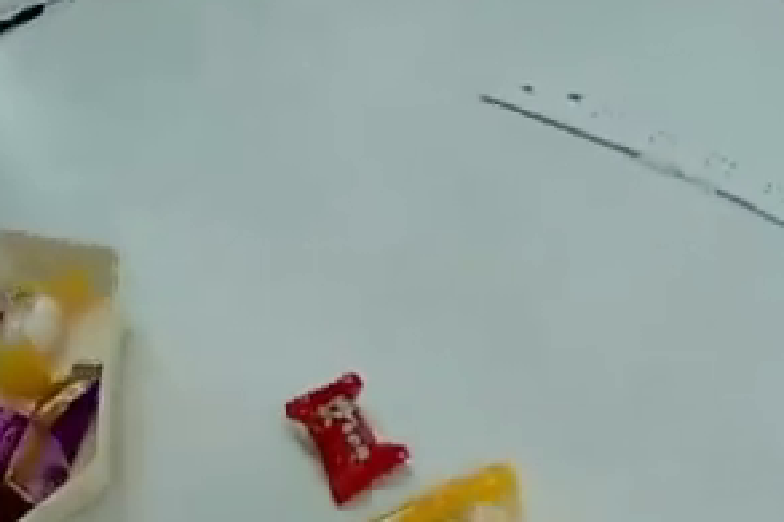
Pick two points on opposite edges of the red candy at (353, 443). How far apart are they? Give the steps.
Physical size ≈ 3.9 cm
Edges: (321, 386), (374, 480)
Size in the image = √((374 - 321)² + (480 - 386)²) = 108 px
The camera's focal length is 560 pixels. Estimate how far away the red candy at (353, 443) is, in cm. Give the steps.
Depth = focal length × physical size / size in the image = 560 × 3.9 / 108 = 20.2 cm
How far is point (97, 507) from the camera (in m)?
0.176
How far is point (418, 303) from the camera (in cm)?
24.7
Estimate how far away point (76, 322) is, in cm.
23.2
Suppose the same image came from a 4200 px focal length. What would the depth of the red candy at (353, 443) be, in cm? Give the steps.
Depth = focal length × physical size / size in the image = 4200 × 3.9 / 108 = 151.7 cm
